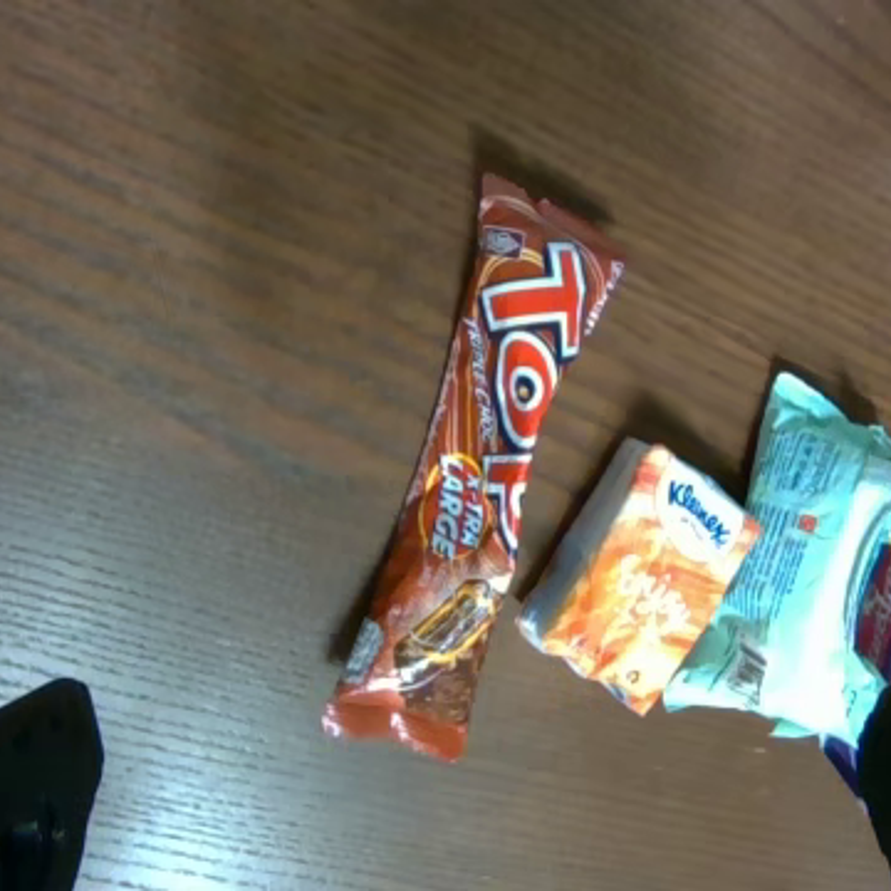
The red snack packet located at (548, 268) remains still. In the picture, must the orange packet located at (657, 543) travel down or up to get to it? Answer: up
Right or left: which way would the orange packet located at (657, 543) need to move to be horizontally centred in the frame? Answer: left
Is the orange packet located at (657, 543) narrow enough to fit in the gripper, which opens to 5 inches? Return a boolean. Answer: true
